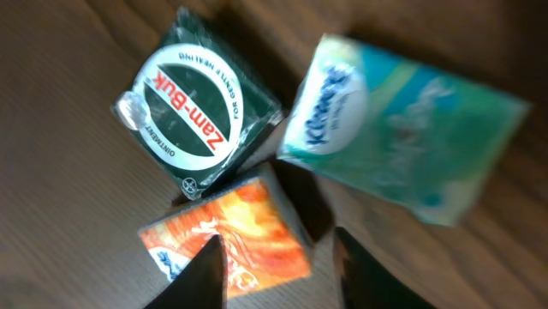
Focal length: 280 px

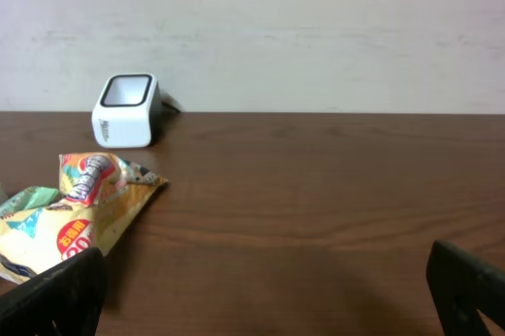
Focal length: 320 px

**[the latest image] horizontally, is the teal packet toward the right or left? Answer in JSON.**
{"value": "left"}

